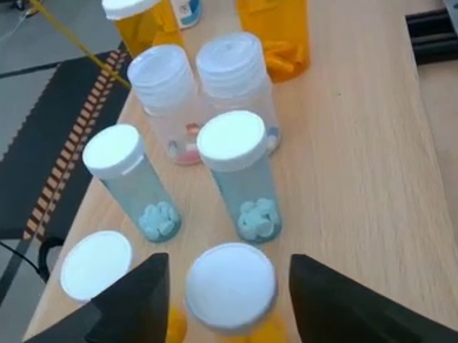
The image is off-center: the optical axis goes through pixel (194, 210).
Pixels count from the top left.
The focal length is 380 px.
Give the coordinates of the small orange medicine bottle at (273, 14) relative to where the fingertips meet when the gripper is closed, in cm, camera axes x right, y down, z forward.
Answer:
(3.5, -13.1, 10.6)
